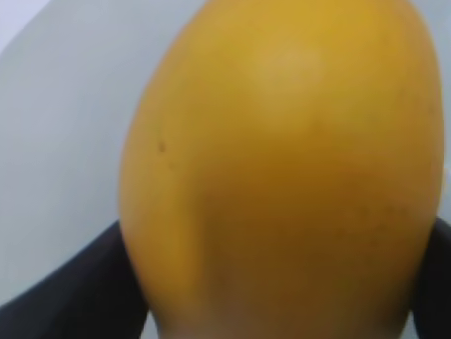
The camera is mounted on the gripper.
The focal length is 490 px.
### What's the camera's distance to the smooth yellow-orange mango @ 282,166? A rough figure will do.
8 centimetres

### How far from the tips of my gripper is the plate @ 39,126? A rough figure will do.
10 centimetres

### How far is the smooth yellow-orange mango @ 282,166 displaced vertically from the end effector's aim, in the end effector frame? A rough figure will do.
4 centimetres up

